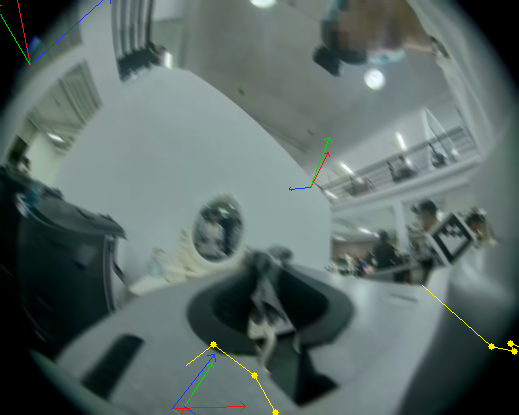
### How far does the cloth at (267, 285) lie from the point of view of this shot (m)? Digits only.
0.096

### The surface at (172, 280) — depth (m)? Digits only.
0.705

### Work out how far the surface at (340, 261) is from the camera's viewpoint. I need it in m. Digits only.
5.927

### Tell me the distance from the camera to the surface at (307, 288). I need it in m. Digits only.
0.068

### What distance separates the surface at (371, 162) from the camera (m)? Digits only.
3.918

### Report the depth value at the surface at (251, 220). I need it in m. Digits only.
1.246

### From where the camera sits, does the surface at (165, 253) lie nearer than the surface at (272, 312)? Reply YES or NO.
NO

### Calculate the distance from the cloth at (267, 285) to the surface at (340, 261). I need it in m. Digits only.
7.978

